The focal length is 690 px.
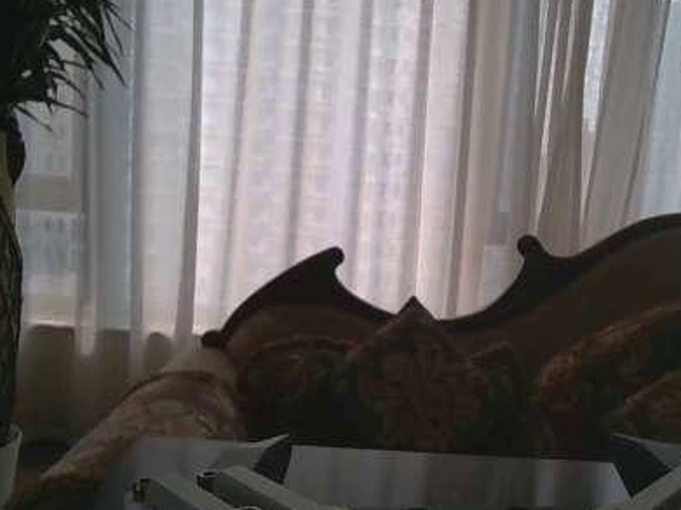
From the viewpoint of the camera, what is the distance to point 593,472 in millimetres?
674

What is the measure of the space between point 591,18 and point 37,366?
2.42 m

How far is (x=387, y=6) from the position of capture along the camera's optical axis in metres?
2.48

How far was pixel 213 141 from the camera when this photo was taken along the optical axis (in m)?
2.54

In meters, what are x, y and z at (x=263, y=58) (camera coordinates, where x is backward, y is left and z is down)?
(-2.508, 0.264, -0.694)

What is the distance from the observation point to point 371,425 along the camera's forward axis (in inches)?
61.27

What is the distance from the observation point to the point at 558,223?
2516 millimetres

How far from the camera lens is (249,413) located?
5.425 feet

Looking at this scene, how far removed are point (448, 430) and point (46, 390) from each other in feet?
5.78

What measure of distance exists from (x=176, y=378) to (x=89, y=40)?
1.06m

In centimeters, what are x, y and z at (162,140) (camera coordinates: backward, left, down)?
(-254.6, 62.3, -40.6)

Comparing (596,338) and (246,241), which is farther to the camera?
(246,241)

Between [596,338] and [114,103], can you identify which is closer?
[596,338]

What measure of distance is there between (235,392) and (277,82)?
49.99 inches

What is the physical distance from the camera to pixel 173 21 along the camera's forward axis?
250.9 centimetres

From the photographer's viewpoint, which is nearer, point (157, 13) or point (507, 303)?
point (507, 303)

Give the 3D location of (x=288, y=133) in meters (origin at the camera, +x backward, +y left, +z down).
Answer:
(-2.530, 0.182, -0.436)

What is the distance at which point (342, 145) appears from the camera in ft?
8.31

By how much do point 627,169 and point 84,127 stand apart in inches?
78.53

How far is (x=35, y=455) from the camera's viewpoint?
101.54 inches

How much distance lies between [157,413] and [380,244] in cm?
131.8
